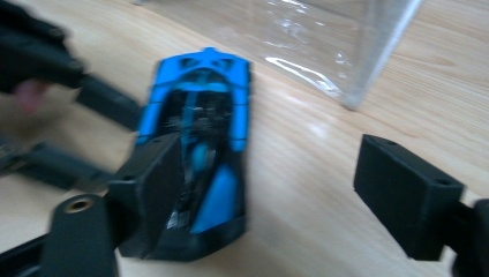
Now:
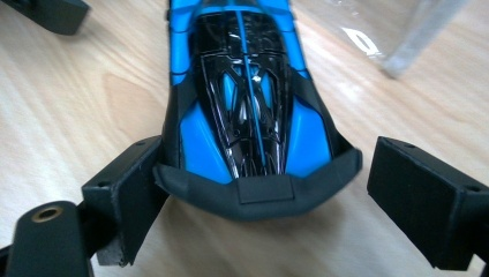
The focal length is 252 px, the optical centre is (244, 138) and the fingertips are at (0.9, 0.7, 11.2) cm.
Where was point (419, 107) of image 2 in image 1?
[378, 132]
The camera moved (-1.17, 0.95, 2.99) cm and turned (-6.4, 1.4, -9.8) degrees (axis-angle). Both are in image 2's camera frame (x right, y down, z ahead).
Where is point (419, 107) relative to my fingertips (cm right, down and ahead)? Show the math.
Same point in image 1: (378, 132)
Lens distortion: small
With the camera's turn undone = (378, 132) rotated by (6.4, -1.4, 9.8) degrees = (372, 126)
Disparity in x = 372 − 419 = -47 px
Pixels from centre = 372 − 244 = 128 px
Depth = (focal length × move right − pixels from centre × move ahead) ÷ disparity = (252 × (-1.17) − 128 × 2.99) ÷ (-47) = (-294.84 − 382.72) ÷ (-47) = -677.56 ÷ (-47) = 14.4 cm
Right of the camera = (x − centre x) × depth ÷ focal length = (419 − 244) × 14.4 ÷ 252 = 10.0 cm
Down from the camera = (y − centre y) × depth ÷ focal length = (107 − 138) × 14.4 ÷ 252 = -1.8 cm
From the fingertips = (right, down, depth) − fingertips = (10.0, -1.8, 14.4) − (0.9, 0.7, 11.2) = (9.1, -2.5, 3.2) cm
Would closing now pinch that exact spot? no
